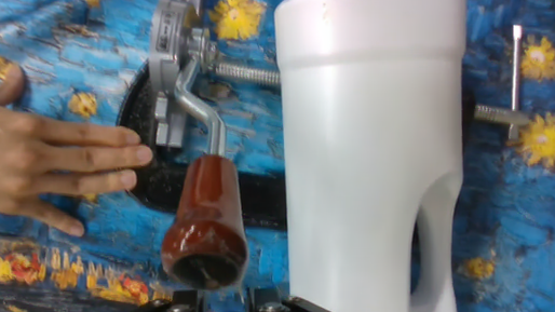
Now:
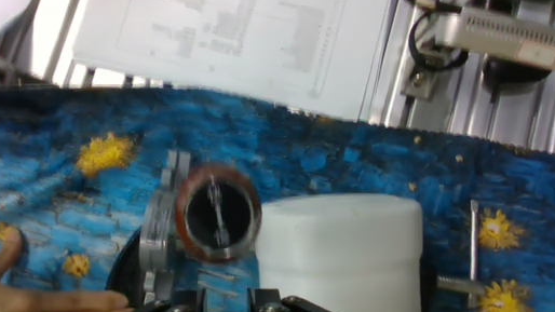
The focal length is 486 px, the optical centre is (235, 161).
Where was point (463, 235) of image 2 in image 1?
[504, 66]
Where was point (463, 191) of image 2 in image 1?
[505, 14]
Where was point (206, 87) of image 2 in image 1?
out of view
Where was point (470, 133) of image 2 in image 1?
out of view
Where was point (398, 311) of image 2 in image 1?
[438, 108]
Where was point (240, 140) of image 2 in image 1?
out of view
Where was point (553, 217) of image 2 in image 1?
out of view
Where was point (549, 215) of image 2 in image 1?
out of view
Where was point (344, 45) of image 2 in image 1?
out of view
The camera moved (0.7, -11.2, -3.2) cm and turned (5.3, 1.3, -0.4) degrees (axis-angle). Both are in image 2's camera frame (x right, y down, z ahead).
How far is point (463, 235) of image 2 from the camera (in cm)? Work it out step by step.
Same point in image 1: (504, 66)
Lens distortion: small
Corrected for the turn = (504, 66) rotated by (-5.3, -1.3, 0.4) degrees = (487, 115)
Disparity in y = 115 − 235 = -120 px
Pixels from centre = 115 − 161 = -46 px
Depth = (focal length × move down − pixels from centre × move ahead) ÷ disparity = (486 × (-11.2) − (-46) × (-3.2)) ÷ (-120) = (-5443.2 − 147.2) ÷ (-120) = -5590.4 ÷ (-120) = 46.6 cm
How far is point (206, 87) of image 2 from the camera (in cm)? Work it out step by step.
Same point in image 1: out of view, so can't triangulate
Depth by eye ≈ 48.9 cm
